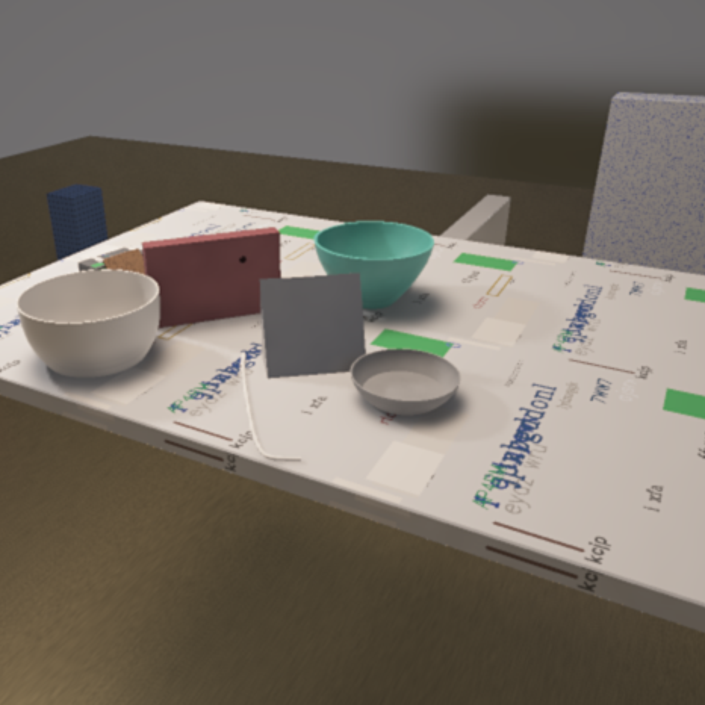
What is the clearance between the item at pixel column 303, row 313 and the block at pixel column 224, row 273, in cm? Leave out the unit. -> 14
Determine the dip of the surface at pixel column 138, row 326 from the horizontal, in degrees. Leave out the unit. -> 86
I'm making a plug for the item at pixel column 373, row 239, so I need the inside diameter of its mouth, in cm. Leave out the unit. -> 17
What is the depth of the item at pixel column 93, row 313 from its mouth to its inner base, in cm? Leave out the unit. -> 8
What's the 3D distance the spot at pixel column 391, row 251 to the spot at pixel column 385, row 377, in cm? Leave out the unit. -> 33
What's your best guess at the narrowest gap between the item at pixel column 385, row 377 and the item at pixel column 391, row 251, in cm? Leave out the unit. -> 15
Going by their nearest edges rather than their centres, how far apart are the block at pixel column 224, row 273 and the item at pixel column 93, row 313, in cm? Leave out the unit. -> 1
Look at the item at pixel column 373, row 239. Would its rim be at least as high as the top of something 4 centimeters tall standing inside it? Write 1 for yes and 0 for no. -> 1
